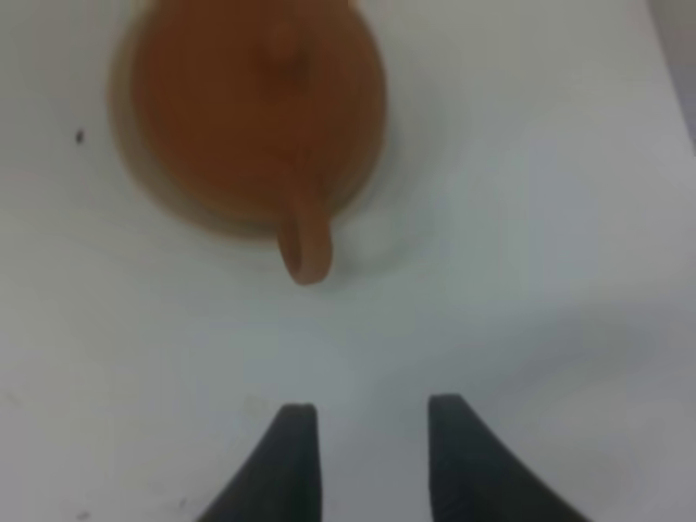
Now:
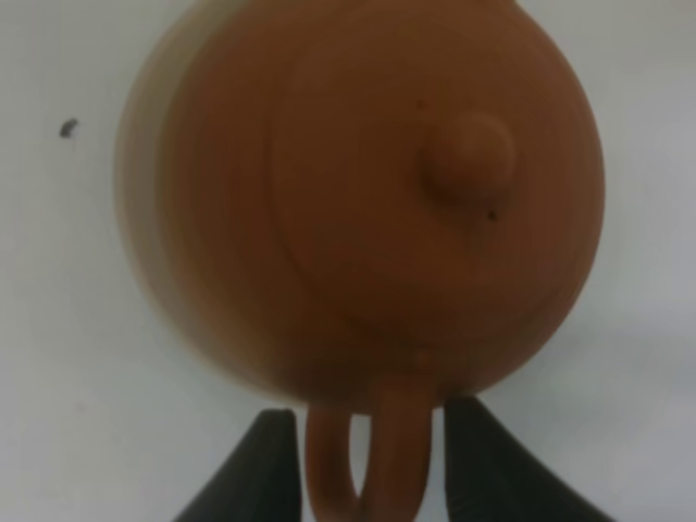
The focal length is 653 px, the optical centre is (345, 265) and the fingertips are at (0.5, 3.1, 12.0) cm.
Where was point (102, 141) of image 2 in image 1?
[101, 136]
